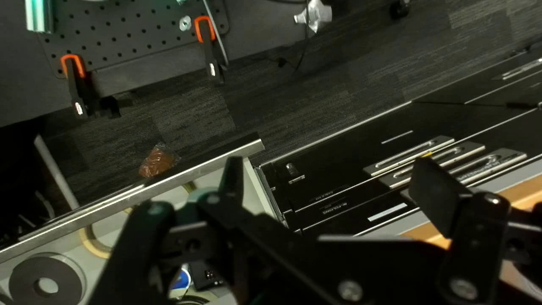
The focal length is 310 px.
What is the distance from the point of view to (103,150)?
4.192ft

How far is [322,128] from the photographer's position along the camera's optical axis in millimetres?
1328

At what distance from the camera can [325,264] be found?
74 millimetres

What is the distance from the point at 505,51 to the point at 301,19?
4.065 feet

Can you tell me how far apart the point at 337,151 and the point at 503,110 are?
439 mm

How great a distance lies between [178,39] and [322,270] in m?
0.536

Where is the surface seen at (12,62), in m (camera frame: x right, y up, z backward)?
(-0.439, 0.155, -0.524)

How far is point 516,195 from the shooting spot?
0.439 meters

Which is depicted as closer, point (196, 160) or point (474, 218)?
point (474, 218)

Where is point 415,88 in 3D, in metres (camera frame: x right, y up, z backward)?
(0.603, 0.277, -1.315)

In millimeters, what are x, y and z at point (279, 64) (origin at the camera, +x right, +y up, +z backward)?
(29, 363, -1264)

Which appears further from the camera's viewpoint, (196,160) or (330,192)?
(330,192)

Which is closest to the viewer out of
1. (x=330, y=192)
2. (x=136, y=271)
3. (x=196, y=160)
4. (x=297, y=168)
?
(x=136, y=271)

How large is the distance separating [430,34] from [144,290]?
1.476 metres

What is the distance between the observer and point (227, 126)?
129.9cm

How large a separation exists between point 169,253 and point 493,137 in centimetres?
69.2

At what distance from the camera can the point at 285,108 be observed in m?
1.303

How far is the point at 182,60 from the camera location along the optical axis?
0.544m

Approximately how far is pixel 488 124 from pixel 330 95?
69.2cm

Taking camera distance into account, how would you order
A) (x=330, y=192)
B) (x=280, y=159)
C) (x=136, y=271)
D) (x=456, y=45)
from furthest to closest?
(x=456, y=45), (x=280, y=159), (x=330, y=192), (x=136, y=271)

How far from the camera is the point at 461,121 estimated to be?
2.492ft

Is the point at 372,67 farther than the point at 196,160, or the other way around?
the point at 372,67

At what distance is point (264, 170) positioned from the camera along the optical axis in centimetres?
113.6
